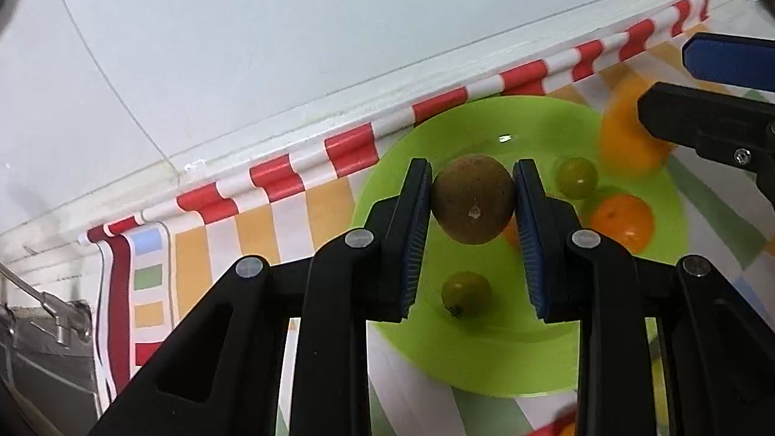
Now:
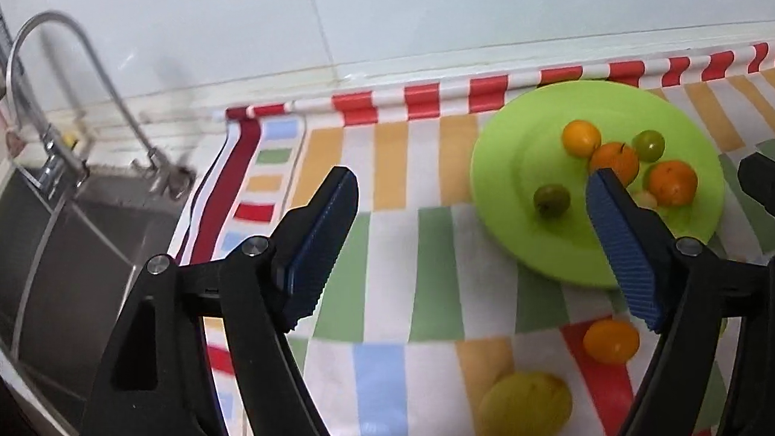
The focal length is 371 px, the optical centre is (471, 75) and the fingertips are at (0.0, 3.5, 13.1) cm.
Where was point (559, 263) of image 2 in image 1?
[504, 372]
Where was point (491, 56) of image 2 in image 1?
[346, 102]
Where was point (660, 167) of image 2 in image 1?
[601, 212]
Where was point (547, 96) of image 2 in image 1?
[428, 137]
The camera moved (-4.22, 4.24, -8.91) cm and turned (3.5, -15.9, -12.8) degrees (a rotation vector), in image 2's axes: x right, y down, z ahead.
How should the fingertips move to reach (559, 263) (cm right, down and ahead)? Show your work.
Same point in image 1: (504, 372)
Lens distortion: too large to triangulate
Estimated depth ≈ 22.3 cm
Right of the camera ≈ 5.9 cm
Down from the camera ≈ 12.7 cm
Offset = (right, down, depth) − fingertips = (5.9, 12.7, 22.3) − (0.0, 3.5, 13.1) = (5.9, 9.2, 9.2) cm
Between the fingers? no
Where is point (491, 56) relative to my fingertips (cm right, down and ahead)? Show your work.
Same point in image 1: (346, 102)
Lens distortion: small
Corrected for the turn = (346, 102) rotated by (-3.5, 15.9, 12.8) degrees = (447, 107)
Shift in y = 107 − 56 = 51 px
Pixels from centre = 107 − 75 = 32 px
Depth = (focal length × move down − pixels from centre × move ahead) ÷ shift = (371 × 4.24 − 32 × (-8.91)) ÷ 51 = (1573.04 − (-285.12)) ÷ 51 = 1858.16 ÷ 51 = 36.4 cm
Right of the camera = (x − centre x) × depth ÷ focal length = (491 − 471) × 36.4 ÷ 371 = 2.0 cm
Down from the camera = (y − centre y) × depth ÷ focal length = (56 − 75) × 36.4 ÷ 371 = -1.9 cm
Offset = (right, down, depth) − fingertips = (2.0, -1.9, 36.4) − (0.0, 3.5, 13.1) = (2.0, -5.4, 23.3) cm
Between the fingers? no
